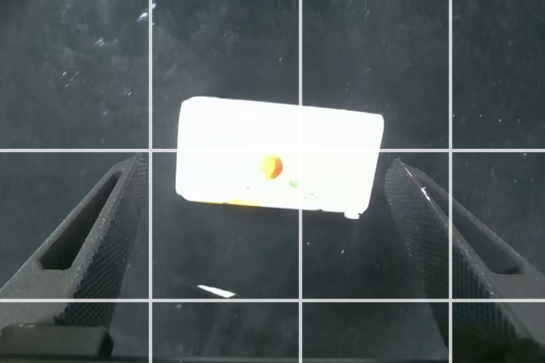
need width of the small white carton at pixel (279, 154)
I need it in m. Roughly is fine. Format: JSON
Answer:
{"answer_m": 0.04}
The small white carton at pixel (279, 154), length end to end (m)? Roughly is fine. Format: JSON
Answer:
{"answer_m": 0.08}
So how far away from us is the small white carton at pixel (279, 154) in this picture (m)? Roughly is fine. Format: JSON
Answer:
{"answer_m": 0.13}
